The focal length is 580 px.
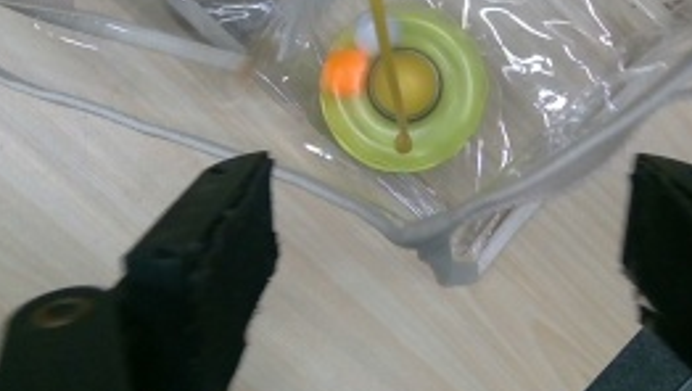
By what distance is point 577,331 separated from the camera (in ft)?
1.215

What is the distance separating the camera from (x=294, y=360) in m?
0.365

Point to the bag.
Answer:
(91, 11)

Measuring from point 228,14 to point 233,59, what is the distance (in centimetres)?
3.7

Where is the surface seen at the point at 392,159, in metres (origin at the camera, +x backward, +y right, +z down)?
(-0.302, 0.025, -0.019)

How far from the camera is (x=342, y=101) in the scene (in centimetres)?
29.6

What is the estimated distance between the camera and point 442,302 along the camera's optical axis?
1.194 feet

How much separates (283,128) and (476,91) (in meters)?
0.117

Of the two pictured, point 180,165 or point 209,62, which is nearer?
point 209,62

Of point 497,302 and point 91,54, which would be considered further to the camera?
point 497,302

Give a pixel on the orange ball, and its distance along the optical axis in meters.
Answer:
[347,75], 0.294 meters

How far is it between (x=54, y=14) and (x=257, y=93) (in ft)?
0.365

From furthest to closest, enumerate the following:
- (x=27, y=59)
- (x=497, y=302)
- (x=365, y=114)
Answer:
(x=497, y=302)
(x=27, y=59)
(x=365, y=114)

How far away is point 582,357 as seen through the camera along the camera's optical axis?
37.3cm

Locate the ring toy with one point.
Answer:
[442, 120]

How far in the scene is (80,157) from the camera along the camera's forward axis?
0.341 metres

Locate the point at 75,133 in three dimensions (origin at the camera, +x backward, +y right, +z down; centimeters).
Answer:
(-33.9, -15.3, -3.6)

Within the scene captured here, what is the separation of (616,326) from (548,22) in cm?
20.4

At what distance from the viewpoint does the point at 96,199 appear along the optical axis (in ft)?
1.133

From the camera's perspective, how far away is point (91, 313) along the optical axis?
0.229 feet
